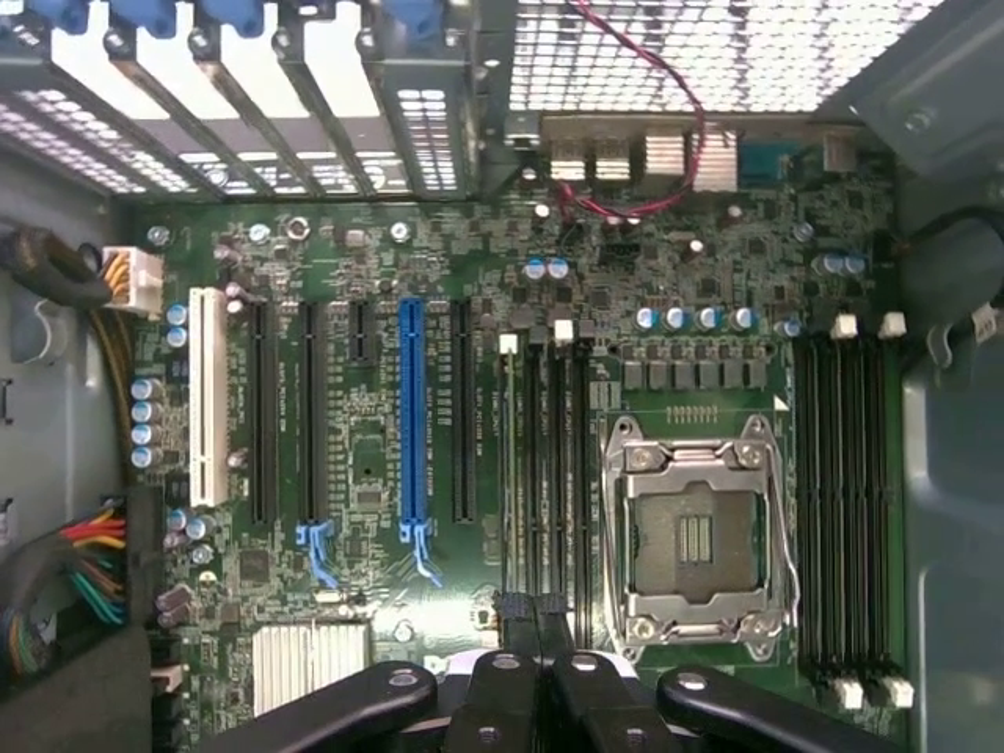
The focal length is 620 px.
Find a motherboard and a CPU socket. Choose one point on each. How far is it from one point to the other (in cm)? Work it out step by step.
Motherboard: pixel (472, 457), depth ≈ 25.6 cm
CPU socket: pixel (695, 542), depth ≈ 25.7 cm
Gap in the image plane ≈ 9.9 cm
Depth gap = 25.7 − 25.6 = 0.1 cm
Straight-line distance = √(gap in the image plane² + depth gap²) = √(9.9² + 0.1²) = 9.9 cm
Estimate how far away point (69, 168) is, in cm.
21.6
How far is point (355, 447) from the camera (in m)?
0.257
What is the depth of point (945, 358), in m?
0.241
